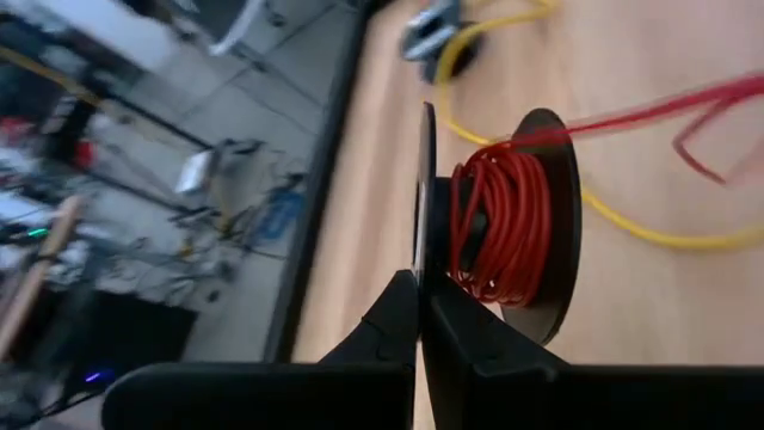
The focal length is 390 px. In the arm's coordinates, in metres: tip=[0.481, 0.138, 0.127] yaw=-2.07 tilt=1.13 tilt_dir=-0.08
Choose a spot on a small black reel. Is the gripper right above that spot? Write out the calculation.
Small black reel: pixel (524, 227)
Where the gripper would land: (571, 371)
Gap right in the picture ≈ 0.031 m, after correcting for the viewing angle (in raw pixels, the point is left of the landing spot)
Gap up in the picture ≈ 0.010 m
Picture right, in the arm's axes = (cos(yaw), sin(yaw)) = (cos(-2.07), sin(-2.07)) = (-0.479, -0.878)
Picture up, in the arm's axes = (-sin(yaw), cos(yaw)) = (0.878, -0.479)
Move = gap right · picture right + gap up · picture up = 0.031 · (-0.479, -0.878) + 0.010 · (0.878, -0.479) = (-0.006, -0.032) m
New position = tip + move = (0.481, 0.138) + (-0.006, -0.032) = (0.475, 0.106) m
Distance to move = √((-0.006)² + (-0.032)²) = 0.033 m
Lined up (within 0.02 m)? 0.033 ≥ 0.02, so no
